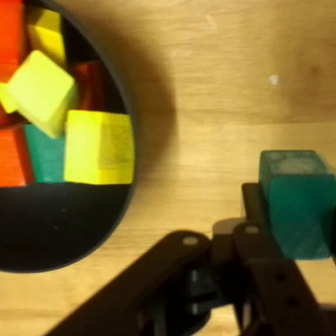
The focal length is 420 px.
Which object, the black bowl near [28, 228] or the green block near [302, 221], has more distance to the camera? the black bowl
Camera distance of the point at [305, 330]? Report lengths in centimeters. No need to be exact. 7 cm
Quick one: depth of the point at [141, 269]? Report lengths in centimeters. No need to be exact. 11 cm
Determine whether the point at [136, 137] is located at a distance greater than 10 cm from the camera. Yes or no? yes
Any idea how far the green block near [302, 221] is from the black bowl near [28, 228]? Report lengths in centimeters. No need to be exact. 22 cm
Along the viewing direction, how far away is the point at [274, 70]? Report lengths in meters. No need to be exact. 0.26 m
